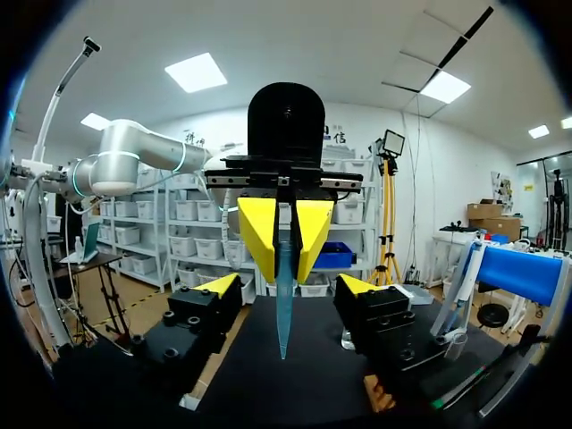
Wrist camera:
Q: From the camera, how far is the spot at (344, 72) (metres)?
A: 1.67
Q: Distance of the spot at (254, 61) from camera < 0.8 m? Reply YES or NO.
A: NO
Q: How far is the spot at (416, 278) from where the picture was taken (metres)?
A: 2.16
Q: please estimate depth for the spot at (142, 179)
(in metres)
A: 1.97
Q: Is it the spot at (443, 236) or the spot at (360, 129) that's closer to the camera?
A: spot at (443, 236)
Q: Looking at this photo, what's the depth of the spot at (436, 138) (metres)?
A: 2.23
